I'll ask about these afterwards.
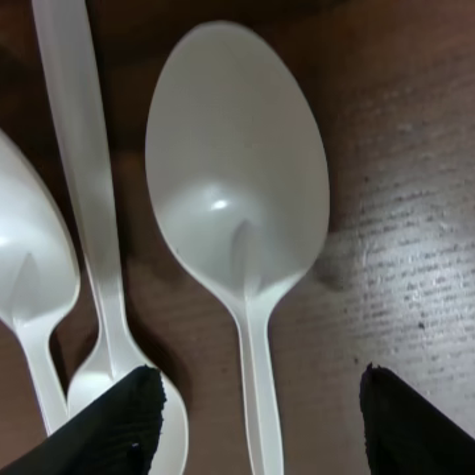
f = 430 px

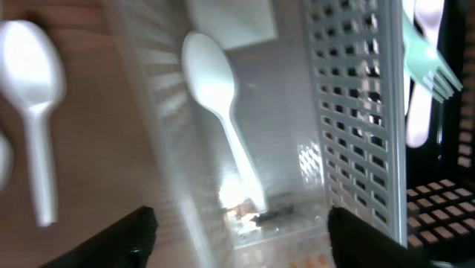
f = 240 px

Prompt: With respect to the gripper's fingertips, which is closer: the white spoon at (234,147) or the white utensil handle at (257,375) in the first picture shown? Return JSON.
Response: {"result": "white utensil handle"}

